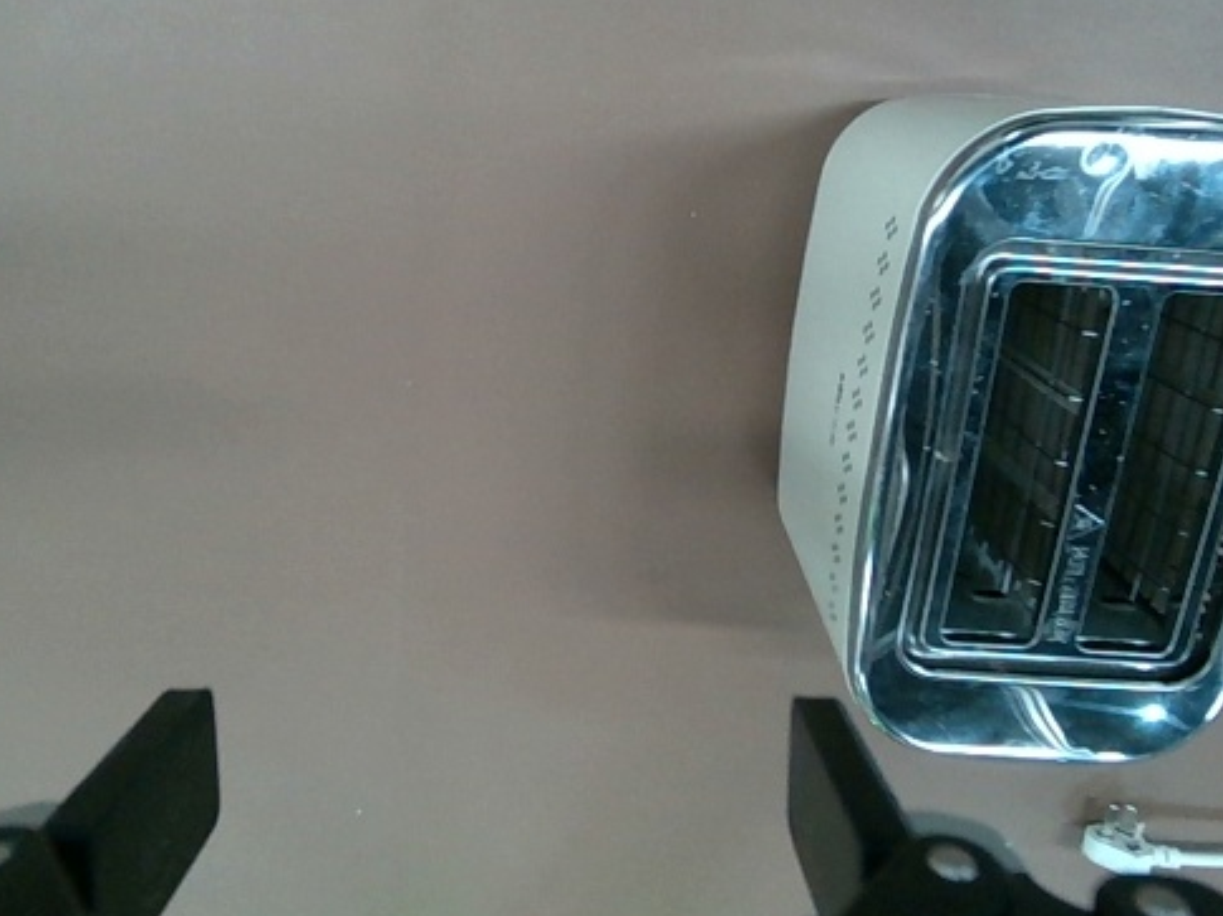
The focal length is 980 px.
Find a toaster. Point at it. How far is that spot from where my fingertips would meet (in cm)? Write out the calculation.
Where the fingertips would meet: at (511, 717), depth ≈ 16.4 cm
Toaster: at (1070, 319), depth ≈ 35.0 cm
Ahead = object depth − fingertip depth = 35.0 − 16.4 = 18.6 cm
Right of the fingertips ≈ 18.9 cm
Down from the fingertips ≈ -7.5 cm
Distance = √(ahead² + right² + down²) = √(18.6² + 18.9² + (-7.5)²) = 27.6 cm
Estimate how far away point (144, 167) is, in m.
0.49
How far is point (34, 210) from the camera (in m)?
0.50
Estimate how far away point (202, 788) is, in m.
0.15
